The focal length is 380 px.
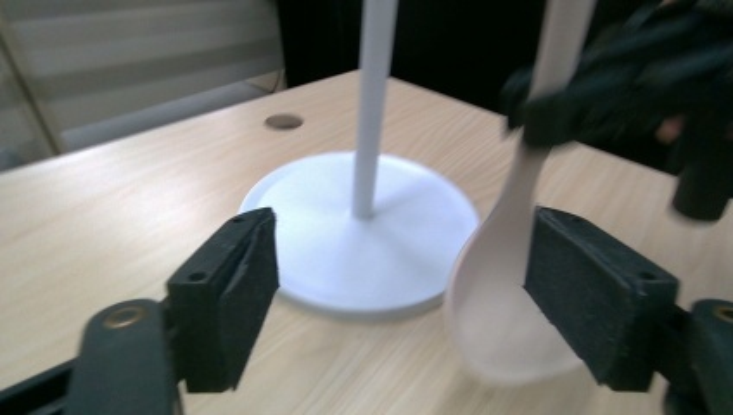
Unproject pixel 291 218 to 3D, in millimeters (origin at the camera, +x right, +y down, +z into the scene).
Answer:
(-60, 10, 309)

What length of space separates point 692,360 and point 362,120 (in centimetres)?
23.0

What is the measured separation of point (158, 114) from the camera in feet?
4.322

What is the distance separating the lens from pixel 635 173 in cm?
43.3

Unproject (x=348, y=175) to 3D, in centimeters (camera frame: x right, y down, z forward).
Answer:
(-1.6, -3.0, 36.5)

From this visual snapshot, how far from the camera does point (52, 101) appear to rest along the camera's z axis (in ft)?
3.757

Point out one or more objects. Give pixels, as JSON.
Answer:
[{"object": "spoon bowl", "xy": [497, 303]}]

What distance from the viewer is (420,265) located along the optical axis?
27.8cm

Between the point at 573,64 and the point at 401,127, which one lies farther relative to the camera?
the point at 401,127

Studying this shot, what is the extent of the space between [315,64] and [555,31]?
113.8 cm

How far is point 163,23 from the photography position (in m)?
1.307

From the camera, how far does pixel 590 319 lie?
0.247 ft

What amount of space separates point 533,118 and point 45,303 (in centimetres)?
30.4

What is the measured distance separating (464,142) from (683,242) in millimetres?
236

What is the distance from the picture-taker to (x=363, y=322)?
247 millimetres

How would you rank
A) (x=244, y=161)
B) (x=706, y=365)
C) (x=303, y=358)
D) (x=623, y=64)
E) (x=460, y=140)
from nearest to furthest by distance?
(x=706, y=365) → (x=623, y=64) → (x=303, y=358) → (x=244, y=161) → (x=460, y=140)

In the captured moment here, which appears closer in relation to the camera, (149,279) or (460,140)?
(149,279)

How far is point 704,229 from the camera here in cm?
35.5
